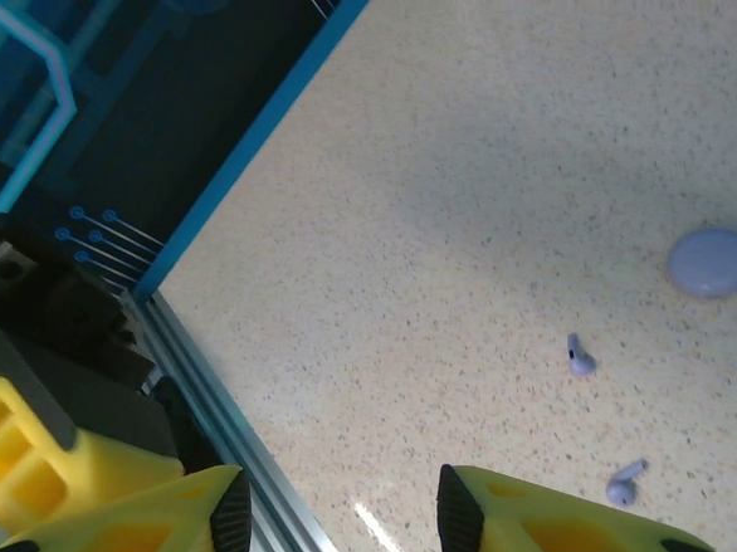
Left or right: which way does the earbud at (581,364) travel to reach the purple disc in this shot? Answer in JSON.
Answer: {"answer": "right"}
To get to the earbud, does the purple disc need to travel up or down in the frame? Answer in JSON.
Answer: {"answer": "down"}
